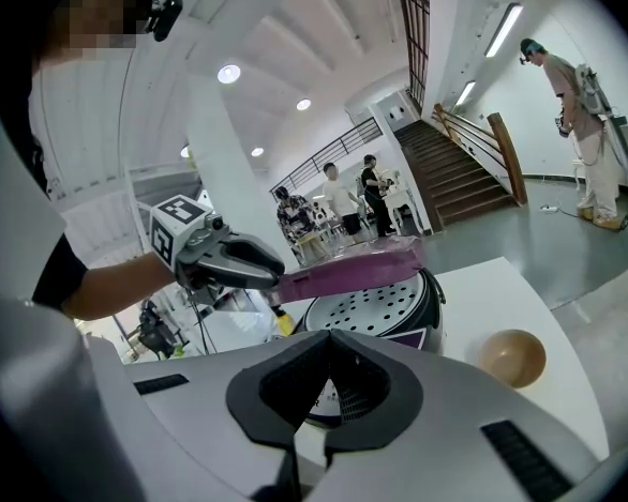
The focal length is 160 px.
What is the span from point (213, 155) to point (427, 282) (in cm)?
116.7

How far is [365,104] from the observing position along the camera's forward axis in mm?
4949

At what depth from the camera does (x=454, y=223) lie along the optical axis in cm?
185.9

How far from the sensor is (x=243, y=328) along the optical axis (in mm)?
1279

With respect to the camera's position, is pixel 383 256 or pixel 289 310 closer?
pixel 383 256

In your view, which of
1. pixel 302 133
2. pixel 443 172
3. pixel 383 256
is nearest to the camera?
pixel 383 256

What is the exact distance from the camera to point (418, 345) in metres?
0.117

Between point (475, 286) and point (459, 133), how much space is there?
4037 millimetres

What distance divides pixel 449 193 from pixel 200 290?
3.241 m

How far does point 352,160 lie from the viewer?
573.0cm

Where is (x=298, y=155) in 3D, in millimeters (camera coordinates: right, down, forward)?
(-755, -4245, 6633)

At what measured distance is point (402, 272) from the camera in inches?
5.68

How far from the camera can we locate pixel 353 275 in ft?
0.524

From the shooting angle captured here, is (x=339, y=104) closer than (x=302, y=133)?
Yes

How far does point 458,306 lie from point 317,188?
23.582ft

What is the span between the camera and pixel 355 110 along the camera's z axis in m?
5.248

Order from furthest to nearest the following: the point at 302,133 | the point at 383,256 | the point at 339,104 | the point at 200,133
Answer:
the point at 302,133
the point at 339,104
the point at 200,133
the point at 383,256

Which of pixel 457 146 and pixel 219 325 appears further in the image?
pixel 457 146

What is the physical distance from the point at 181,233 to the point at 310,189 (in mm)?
7376

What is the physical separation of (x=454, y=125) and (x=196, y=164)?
4.404 metres

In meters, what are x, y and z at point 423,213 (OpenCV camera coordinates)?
(1.563, -0.548, 1.982)

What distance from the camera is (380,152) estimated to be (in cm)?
499.6

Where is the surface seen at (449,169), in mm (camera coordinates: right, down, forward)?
(2547, -1586, 2276)
